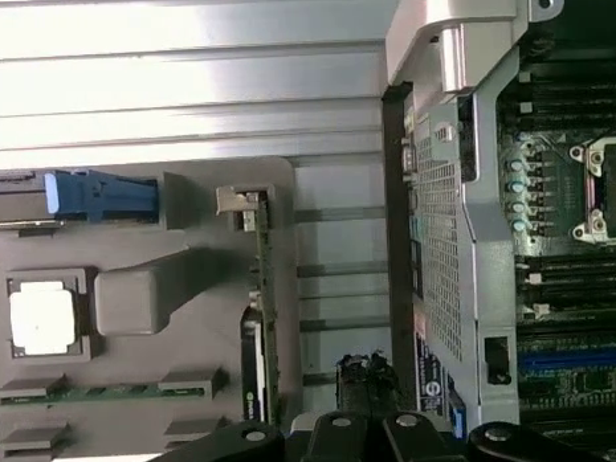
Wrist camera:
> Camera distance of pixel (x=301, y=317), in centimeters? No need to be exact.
38 centimeters
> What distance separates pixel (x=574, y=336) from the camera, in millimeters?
354 millimeters
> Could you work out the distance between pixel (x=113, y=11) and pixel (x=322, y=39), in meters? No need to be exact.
0.15 meters
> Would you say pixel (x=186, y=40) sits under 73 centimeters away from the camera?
Yep
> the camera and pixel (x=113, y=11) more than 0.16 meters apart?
Yep
